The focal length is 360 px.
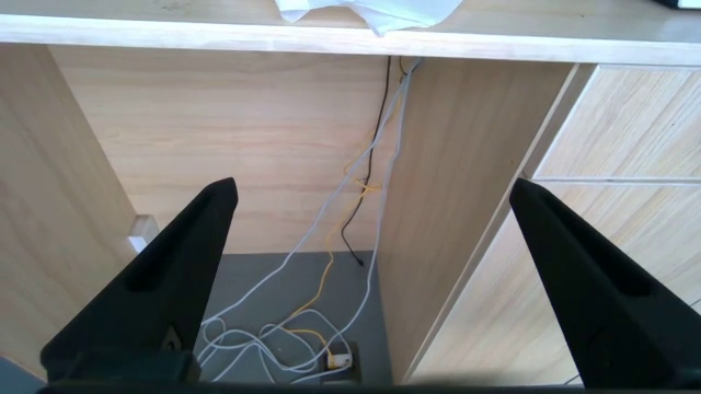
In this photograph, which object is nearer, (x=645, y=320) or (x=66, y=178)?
(x=645, y=320)

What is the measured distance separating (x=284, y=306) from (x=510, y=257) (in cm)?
76.5

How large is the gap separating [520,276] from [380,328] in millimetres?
632

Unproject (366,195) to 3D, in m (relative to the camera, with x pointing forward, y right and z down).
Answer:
(1.008, 0.057, -0.033)

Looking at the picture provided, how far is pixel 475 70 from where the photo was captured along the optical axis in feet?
1.554

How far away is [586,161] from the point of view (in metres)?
0.355

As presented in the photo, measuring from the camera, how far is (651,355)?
7.1cm

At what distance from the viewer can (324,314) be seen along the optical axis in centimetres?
107.8

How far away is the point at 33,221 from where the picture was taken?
0.668 metres

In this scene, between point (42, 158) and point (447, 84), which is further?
point (42, 158)

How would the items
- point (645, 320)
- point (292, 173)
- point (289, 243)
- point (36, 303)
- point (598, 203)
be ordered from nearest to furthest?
point (645, 320) < point (598, 203) < point (36, 303) < point (292, 173) < point (289, 243)

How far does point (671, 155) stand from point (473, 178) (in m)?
0.202

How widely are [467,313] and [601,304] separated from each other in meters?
0.536

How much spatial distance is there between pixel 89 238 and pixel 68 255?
0.067 m

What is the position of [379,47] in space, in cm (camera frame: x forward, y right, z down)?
(26.3, 2.5, -11.6)

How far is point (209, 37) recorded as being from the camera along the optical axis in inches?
10.09

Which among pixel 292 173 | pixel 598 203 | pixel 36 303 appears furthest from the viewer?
pixel 292 173

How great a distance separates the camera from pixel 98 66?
723mm

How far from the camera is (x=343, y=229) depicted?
1.116 metres

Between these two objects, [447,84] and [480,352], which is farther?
[480,352]

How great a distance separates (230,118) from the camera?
0.826 meters

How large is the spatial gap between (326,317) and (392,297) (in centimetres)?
22.6

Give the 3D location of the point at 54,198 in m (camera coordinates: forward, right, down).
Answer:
(0.714, -0.568, -0.019)
